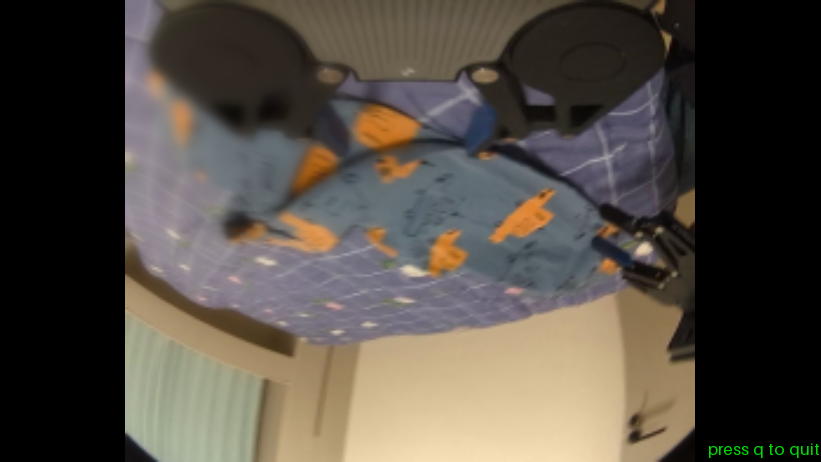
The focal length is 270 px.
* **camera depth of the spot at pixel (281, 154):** 21.0 centimeters
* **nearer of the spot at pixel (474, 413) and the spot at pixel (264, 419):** the spot at pixel (474, 413)
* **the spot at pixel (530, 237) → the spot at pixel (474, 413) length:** 134.0 centimeters
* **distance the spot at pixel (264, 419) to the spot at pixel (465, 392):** 157.5 centimeters
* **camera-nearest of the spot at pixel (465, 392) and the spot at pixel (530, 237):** the spot at pixel (530, 237)
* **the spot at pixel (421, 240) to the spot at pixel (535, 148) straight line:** 17.7 centimeters
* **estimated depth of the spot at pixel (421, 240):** 32.6 centimeters
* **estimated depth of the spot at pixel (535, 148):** 20.3 centimeters
